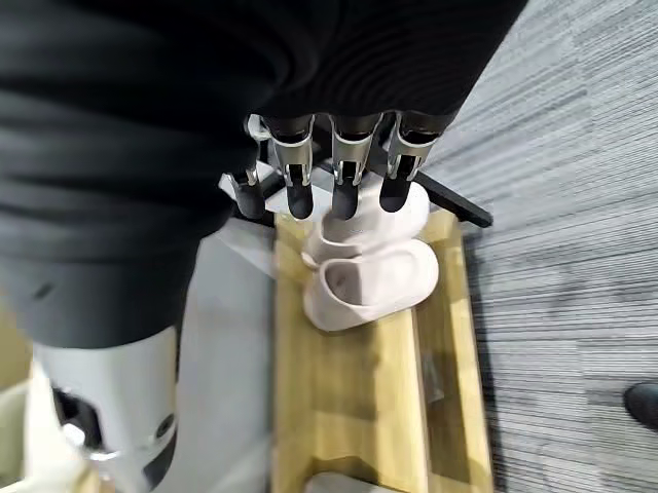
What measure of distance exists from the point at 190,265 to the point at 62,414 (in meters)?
0.045

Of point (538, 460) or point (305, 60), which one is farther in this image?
point (538, 460)

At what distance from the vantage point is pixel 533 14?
0.771 meters

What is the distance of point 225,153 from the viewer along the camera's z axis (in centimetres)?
6.0

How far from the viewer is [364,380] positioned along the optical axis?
1.618 ft

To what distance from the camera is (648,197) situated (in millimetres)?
549

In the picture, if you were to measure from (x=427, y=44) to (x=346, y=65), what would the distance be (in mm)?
16

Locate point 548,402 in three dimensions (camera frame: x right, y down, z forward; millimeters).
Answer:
(429, 256, 594)

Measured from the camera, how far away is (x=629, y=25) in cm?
61.7

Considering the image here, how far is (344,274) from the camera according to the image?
1.531ft

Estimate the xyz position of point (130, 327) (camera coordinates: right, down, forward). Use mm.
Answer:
(-37, 13, 65)

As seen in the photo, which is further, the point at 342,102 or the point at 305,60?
the point at 342,102

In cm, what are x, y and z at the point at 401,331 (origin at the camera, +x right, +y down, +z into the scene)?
(12.6, 9.9, 46.5)

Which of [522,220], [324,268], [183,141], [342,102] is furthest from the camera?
[522,220]

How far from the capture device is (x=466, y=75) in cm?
7.7

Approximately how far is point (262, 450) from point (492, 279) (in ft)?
1.850

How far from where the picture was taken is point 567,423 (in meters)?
0.568

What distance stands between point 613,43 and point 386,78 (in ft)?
2.947

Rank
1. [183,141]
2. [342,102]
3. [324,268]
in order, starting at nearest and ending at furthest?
[183,141] < [342,102] < [324,268]

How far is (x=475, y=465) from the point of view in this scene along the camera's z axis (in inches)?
21.29

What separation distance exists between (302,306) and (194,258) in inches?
20.29

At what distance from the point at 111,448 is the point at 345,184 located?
14.3cm

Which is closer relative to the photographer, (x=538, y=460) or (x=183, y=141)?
(x=183, y=141)
